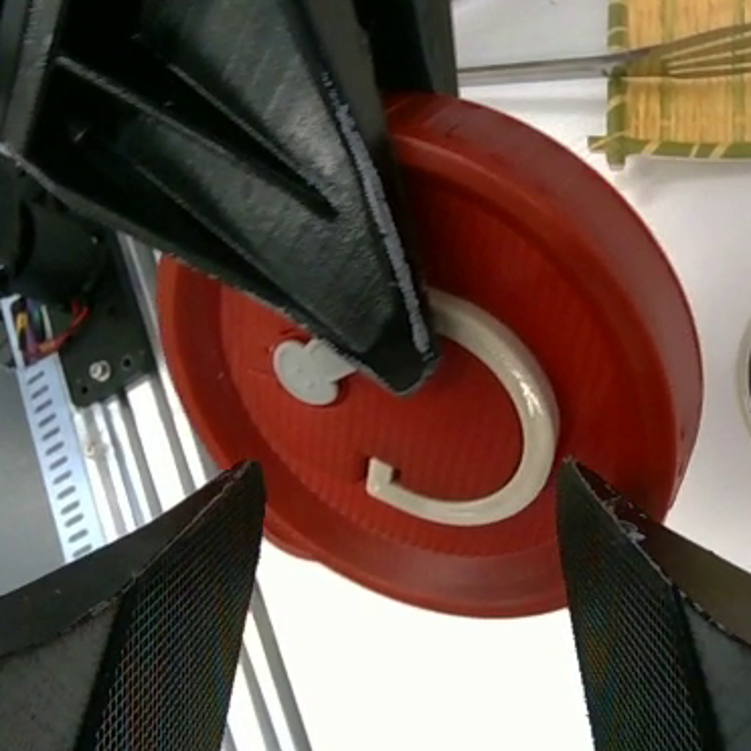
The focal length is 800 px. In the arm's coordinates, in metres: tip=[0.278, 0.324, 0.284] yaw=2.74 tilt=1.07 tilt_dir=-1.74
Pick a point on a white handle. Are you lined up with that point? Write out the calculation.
White handle: at (458, 320)
Spot straight below the gripper: (443, 472)
Gap right in the picture ≈ 0.012 m
Gap up in the picture ≈ 0.027 m
Picture right, in the arm's axes = (cos(yaw), sin(yaw)) = (cos(2.74), sin(2.74)) = (-0.920, 0.391)
Picture up, in the arm's axes = (-sin(yaw), cos(yaw)) = (-0.391, -0.920)
Move = gap right × picture right + gap up × picture up = 0.012 × (-0.920, 0.391) + 0.027 × (-0.391, -0.920) = (-0.022, -0.020) m
New position = tip + move = (0.278, 0.324) + (-0.022, -0.020) = (0.256, 0.304) m
Distance to move = √((-0.022)² + (-0.020)²) = 0.030 m
Lined up (within 0.02 m)? 0.030 ≥ 0.02, so no
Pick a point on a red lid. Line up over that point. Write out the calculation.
Red lid: at (521, 233)
Spot straight below the gripper: (443, 472)
Gap right in the picture ≈ 0.027 m
Gap up in the picture ≈ 0.039 m
Picture right, in the arm's axes = (cos(yaw), sin(yaw)) = (cos(2.74), sin(2.74)) = (-0.920, 0.391)
Picture up, in the arm's axes = (-sin(yaw), cos(yaw)) = (-0.391, -0.920)
Move = gap right × picture right + gap up × picture up = 0.027 × (-0.920, 0.391) + 0.039 × (-0.391, -0.920) = (-0.040, -0.025) m
New position = tip + move = (0.278, 0.324) + (-0.040, -0.025) = (0.238, 0.299) m
Distance to move = √((-0.040)² + (-0.025)²) = 0.047 m
Lined up already (within 0.02 m)? 0.047 ≥ 0.02, so no
